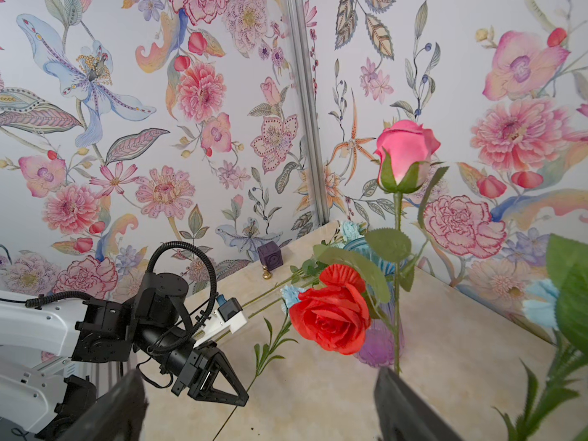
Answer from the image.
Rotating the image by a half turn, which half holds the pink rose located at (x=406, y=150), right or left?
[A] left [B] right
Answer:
A
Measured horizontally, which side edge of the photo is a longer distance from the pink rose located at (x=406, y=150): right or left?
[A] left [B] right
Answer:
A
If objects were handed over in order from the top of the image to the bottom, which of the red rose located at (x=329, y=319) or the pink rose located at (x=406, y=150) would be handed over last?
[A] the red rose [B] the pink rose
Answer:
A
